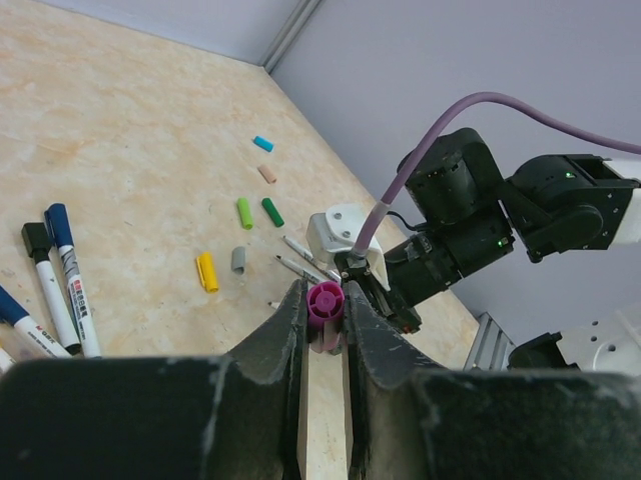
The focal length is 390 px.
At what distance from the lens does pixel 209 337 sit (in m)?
0.34

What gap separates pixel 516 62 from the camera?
673 mm

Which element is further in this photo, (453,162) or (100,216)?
(100,216)

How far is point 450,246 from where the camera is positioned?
0.34 metres

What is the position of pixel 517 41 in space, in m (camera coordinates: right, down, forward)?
(0.330, -0.343, 0.666)

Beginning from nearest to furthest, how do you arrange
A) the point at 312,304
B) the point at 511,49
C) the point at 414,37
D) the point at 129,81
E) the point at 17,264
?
the point at 312,304, the point at 17,264, the point at 129,81, the point at 511,49, the point at 414,37

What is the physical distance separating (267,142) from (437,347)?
1.336 feet

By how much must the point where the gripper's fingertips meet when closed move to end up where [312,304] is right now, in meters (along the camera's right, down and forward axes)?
(-0.005, 0.001, -0.025)

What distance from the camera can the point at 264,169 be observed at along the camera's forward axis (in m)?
0.57

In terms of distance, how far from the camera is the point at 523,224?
313 mm

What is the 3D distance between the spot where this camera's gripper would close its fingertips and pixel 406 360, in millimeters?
75

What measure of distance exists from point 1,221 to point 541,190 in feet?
1.34

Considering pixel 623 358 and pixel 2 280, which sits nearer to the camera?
pixel 2 280

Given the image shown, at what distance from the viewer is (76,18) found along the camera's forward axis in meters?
0.51

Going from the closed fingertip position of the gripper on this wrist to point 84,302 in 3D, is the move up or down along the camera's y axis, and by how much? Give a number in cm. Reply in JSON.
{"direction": "down", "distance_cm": 2.4}

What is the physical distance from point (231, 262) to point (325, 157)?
41.1cm

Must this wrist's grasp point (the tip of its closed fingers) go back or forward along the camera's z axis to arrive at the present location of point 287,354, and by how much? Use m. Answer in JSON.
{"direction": "back", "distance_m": 0.069}

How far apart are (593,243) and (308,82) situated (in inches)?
27.81

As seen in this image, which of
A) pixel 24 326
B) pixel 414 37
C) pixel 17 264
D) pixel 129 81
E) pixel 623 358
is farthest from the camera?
pixel 414 37

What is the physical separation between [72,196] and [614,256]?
795 mm

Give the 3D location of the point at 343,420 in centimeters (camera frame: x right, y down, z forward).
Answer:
(1.7, 17.3, 37.3)

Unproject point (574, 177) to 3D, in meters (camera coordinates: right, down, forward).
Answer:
(0.197, -0.050, 0.307)

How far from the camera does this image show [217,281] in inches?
15.03

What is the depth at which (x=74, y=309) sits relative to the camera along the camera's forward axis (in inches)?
10.54

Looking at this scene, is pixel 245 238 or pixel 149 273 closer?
pixel 149 273

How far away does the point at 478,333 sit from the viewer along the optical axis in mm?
712

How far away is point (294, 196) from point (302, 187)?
42 mm
